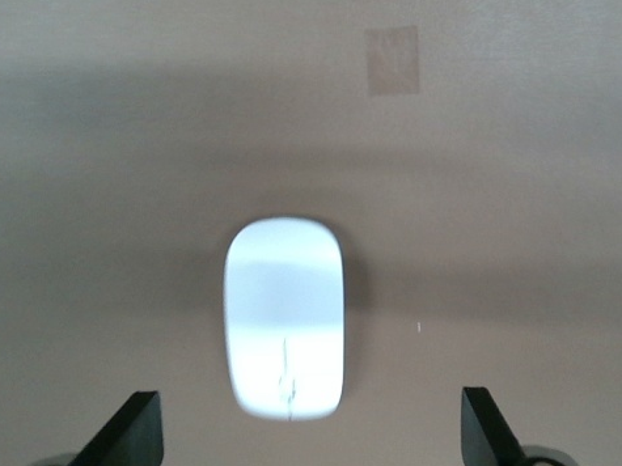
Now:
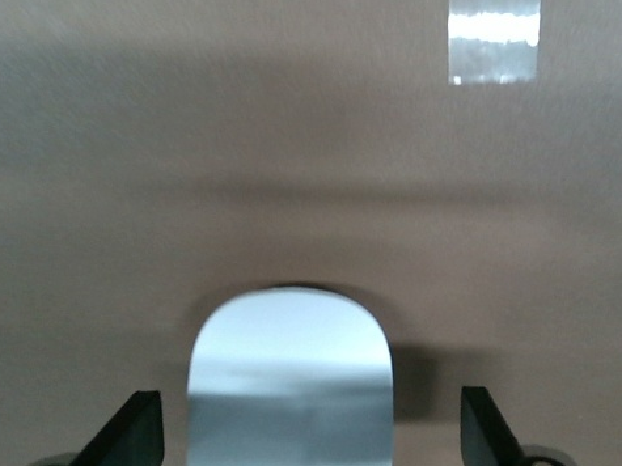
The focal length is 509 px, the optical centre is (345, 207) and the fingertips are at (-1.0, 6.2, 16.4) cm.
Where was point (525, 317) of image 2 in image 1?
[426, 236]
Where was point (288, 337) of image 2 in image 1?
[282, 245]
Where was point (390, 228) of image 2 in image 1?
[341, 181]
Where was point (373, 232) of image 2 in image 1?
[331, 183]
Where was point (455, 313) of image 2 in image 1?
[382, 234]
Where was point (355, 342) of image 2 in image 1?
[322, 253]
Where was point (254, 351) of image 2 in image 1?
[262, 254]
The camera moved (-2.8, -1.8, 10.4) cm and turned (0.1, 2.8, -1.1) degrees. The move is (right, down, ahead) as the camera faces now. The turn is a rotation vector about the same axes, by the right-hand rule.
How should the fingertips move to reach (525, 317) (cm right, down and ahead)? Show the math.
In image 1: (426, 236)
Lens distortion: small
Corrected for the turn = (426, 236) rotated by (-0.1, -2.8, 1.1) degrees = (400, 238)
Shift in x = 400 - 525 = -125 px
Pixels from centre = 400 - 345 = 55 px
Depth = (focal length * move right - pixels from centre * move ahead) / shift = (509 * (-2.8) - 55 * 10.4) / (-125) = (-1425.2 - 572) / (-125) = -1997.2 / (-125) = 16.0 cm
Right of the camera = (x - centre x) * depth / focal length = (525 - 345) * 16.0 / 509 = 5.7 cm
Down from the camera = (y - centre y) * depth / focal length = (317 - 207) * 16.0 / 509 = 3.5 cm
From the fingertips = (right, down, depth) - fingertips = (5.7, 3.5, 16.0) - (-1.0, 6.2, 16.4) = (6.7, -2.7, -0.4) cm
Between the fingers? no
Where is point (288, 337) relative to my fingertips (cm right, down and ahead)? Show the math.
In image 1: (282, 245)
Lens distortion: small
Corrected for the turn = (282, 245) rotated by (-0.1, -2.8, 1.1) degrees = (256, 245)
Shift in y = 245 - 337 = -92 px
Pixels from centre = 245 - 207 = 38 px
Depth = (focal length * move down - pixels from centre * move ahead) / shift = (509 * (-1.8) - 38 * 10.4) / (-92) = (-916.2 - 395.2) / (-92) = -1311.4 / (-92) = 14.3 cm
Right of the camera = (x - centre x) * depth / focal length = (288 - 345) * 14.3 / 509 = -1.6 cm
Down from the camera = (y - centre y) * depth / focal length = (337 - 207) * 14.3 / 509 = 3.7 cm
From the fingertips = (right, down, depth) - fingertips = (-1.6, 3.7, 14.3) - (-1.0, 6.2, 16.4) = (-0.6, -2.5, -2.1) cm
Between the fingers? no
